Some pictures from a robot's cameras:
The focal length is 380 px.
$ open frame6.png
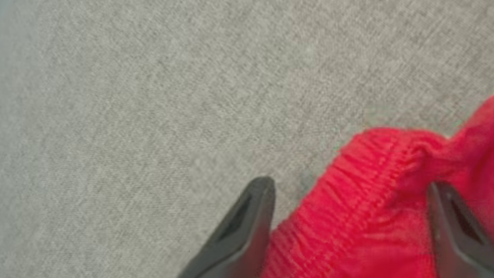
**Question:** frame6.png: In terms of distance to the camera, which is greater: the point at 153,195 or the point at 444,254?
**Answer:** point at 153,195

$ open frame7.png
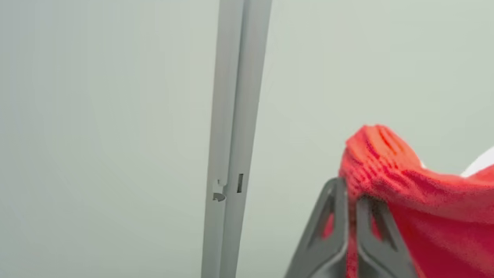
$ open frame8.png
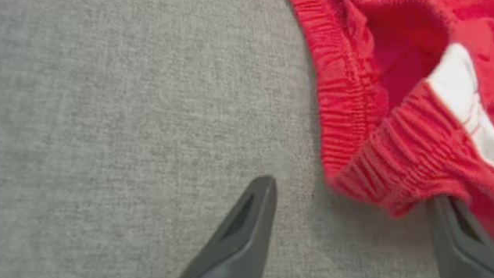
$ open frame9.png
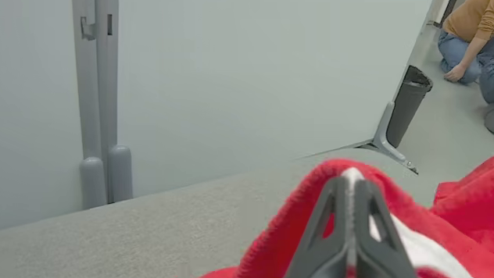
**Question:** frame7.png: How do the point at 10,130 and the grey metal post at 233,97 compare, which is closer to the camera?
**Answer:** point at 10,130

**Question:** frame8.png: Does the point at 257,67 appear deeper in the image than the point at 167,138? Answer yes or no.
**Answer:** Yes.

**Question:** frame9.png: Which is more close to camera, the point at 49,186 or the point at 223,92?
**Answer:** point at 49,186

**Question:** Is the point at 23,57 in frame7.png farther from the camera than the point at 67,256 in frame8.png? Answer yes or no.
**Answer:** Yes.

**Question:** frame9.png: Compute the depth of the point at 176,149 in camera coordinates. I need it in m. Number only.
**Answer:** 0.893

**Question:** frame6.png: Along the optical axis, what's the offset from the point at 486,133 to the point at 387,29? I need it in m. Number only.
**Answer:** 0.027

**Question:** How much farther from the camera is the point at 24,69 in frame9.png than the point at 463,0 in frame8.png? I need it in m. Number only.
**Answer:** 0.454

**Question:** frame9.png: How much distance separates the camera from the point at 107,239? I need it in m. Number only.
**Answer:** 0.450

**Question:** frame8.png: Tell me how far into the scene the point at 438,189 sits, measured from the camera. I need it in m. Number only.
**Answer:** 0.088

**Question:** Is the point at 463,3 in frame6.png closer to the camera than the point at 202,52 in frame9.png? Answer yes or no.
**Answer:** Yes.

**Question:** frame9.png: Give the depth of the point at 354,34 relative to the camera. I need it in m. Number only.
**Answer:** 1.018

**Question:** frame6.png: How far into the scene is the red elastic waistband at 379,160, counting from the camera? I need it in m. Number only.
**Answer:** 0.087

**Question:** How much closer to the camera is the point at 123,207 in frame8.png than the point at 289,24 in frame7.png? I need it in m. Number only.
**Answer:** 0.428

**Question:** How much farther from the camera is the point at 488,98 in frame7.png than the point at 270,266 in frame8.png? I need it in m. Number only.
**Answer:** 0.626

